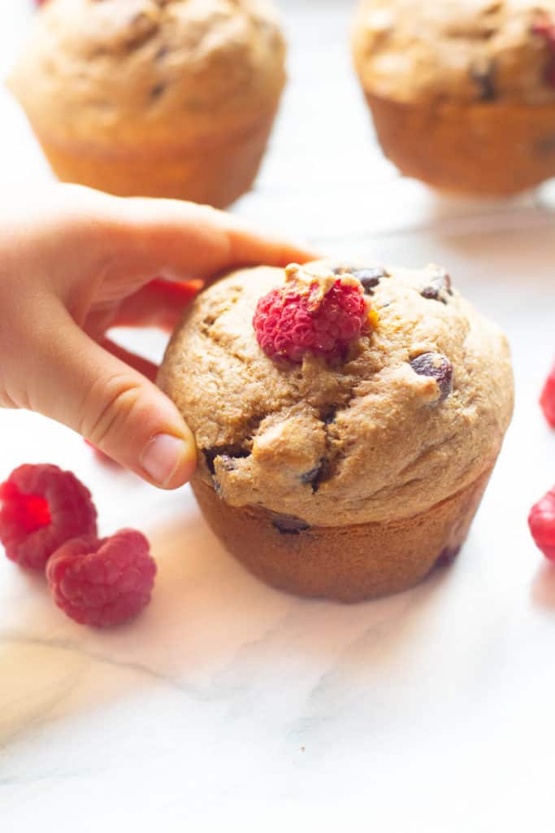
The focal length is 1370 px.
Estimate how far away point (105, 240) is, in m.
0.281
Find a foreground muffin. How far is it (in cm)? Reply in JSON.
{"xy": [341, 420], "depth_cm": 25.8}
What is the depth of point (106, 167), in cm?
36.6
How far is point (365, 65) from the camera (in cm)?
37.5
